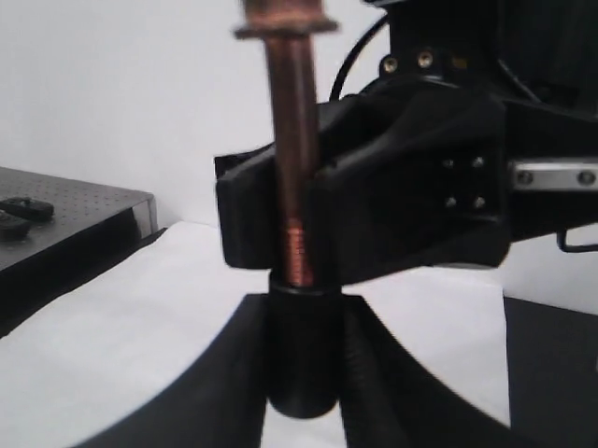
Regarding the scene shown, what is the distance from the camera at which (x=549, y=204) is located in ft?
0.46

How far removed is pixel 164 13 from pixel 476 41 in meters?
0.62

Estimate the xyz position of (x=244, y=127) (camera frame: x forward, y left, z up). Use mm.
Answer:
(713, 86, 119)

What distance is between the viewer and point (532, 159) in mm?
142

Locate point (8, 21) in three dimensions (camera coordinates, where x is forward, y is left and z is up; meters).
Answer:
(0.797, 0.499, 0.314)

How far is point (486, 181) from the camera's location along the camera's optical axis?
0.13 metres

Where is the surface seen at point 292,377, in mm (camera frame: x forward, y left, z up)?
(104, 2, -39)

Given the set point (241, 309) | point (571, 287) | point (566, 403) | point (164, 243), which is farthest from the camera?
point (164, 243)

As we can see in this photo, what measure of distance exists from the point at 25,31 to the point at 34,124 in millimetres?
167

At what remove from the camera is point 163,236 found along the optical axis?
79.6 centimetres

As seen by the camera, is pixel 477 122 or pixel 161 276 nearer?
pixel 477 122

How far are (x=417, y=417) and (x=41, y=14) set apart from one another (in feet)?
2.94

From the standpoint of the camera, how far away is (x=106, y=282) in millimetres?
670

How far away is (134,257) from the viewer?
0.73 meters

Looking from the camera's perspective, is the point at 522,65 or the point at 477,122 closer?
the point at 477,122

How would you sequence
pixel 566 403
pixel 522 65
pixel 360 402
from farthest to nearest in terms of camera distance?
pixel 566 403
pixel 522 65
pixel 360 402

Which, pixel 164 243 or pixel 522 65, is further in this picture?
pixel 164 243

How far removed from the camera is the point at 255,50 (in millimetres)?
659

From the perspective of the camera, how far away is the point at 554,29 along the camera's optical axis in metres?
0.16

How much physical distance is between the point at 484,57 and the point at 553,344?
0.54 m

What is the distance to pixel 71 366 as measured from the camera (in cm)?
51.9

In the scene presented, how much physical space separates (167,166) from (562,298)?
2.131 feet

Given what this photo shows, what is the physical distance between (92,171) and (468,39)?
82.4 centimetres
